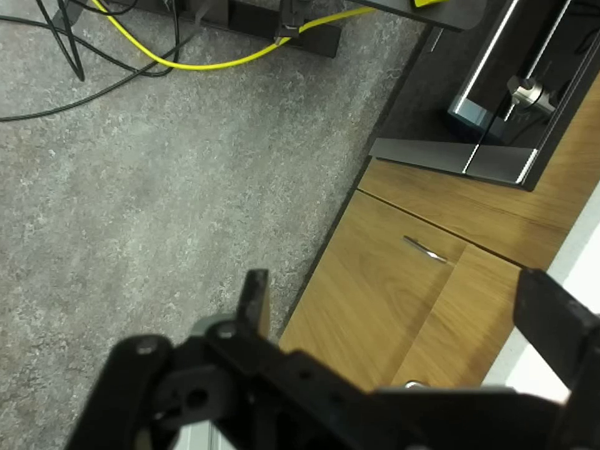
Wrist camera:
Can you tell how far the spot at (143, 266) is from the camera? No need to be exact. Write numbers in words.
One thousand two hundred thirty-eight millimetres.

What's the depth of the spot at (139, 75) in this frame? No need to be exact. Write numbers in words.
One thousand one hundred thirty-six millimetres.

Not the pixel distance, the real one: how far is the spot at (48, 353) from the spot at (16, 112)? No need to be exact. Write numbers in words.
Six hundred thirty-eight millimetres.

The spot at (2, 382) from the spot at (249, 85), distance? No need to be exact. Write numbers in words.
One thousand forty-three millimetres.

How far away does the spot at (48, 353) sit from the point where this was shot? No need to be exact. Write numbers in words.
One thousand two hundred fifty-one millimetres.

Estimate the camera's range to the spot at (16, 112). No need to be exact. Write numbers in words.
One thousand one hundred twenty-one millimetres.

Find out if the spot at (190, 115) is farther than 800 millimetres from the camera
Yes.

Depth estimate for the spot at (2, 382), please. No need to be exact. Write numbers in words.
One thousand two hundred fifty millimetres.

